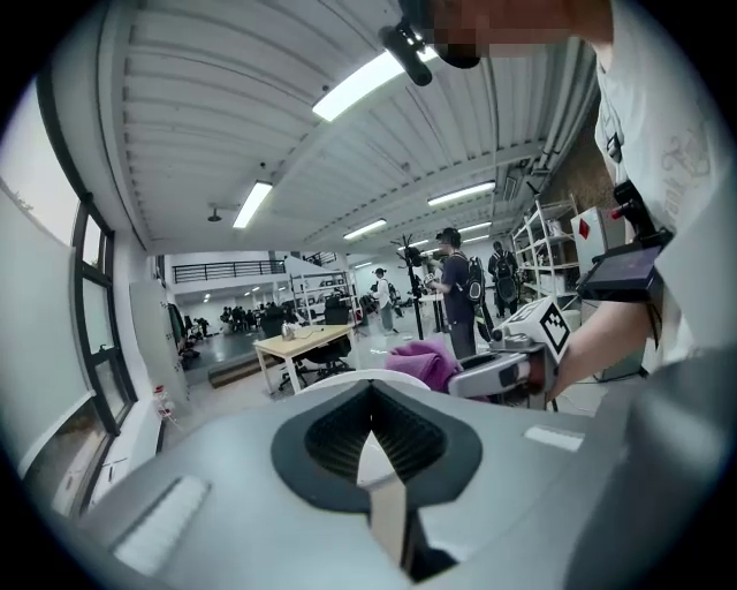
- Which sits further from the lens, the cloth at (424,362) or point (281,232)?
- Point (281,232).
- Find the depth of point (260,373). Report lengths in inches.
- 106.5 in.
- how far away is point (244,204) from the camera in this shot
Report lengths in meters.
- 1.743 m.
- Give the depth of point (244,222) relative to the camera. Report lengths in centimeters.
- 215.5 cm.
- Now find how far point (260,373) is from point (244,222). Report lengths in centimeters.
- 256.1 cm.
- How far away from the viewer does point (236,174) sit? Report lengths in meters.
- 1.585 m.
